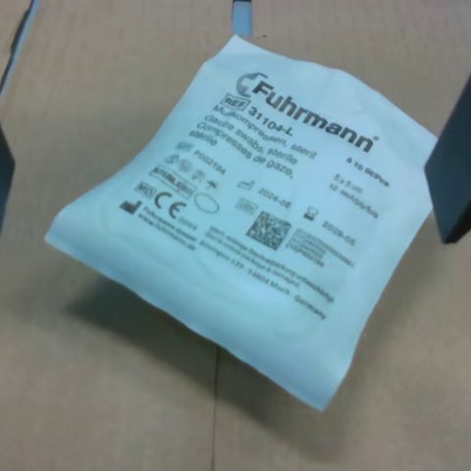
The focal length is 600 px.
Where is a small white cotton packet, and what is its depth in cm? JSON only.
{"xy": [245, 217], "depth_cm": 14.4}
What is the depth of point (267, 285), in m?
0.134
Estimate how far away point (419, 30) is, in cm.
24.3
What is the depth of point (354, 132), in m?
0.161
